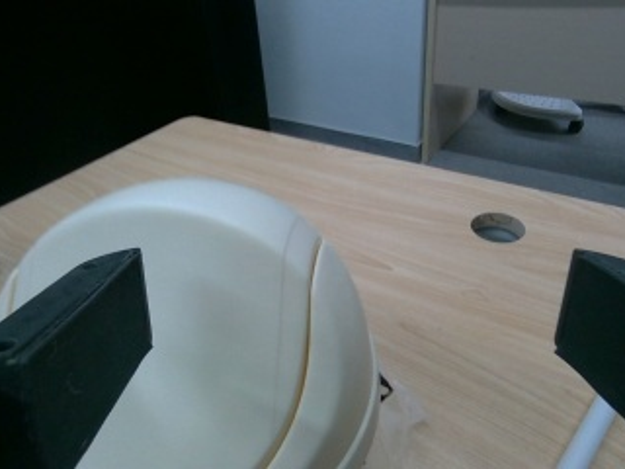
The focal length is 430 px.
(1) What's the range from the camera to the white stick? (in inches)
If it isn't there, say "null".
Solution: 9.5 inches
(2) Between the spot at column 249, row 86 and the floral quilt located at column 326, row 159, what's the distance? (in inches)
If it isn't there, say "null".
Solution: null
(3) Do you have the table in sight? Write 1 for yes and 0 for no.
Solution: 1
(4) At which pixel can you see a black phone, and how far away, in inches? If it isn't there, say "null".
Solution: null
